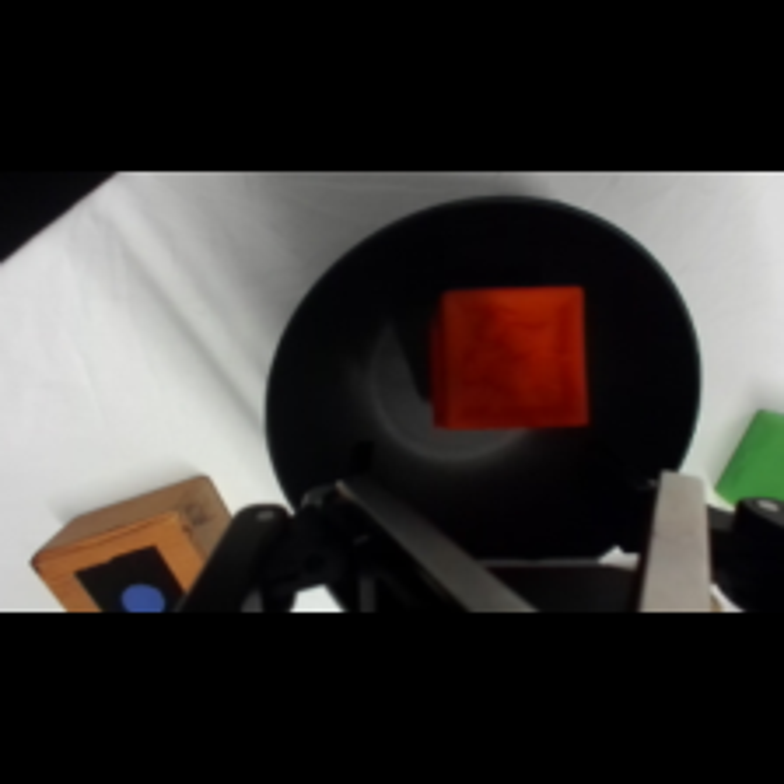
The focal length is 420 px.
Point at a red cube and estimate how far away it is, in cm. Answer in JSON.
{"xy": [509, 358], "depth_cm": 15.3}
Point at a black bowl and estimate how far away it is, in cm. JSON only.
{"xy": [334, 376], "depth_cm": 20.5}
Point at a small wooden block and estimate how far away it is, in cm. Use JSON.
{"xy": [131, 558], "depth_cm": 21.6}
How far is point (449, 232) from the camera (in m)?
0.16
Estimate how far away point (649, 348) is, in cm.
17.5
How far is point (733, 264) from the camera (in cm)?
20.7
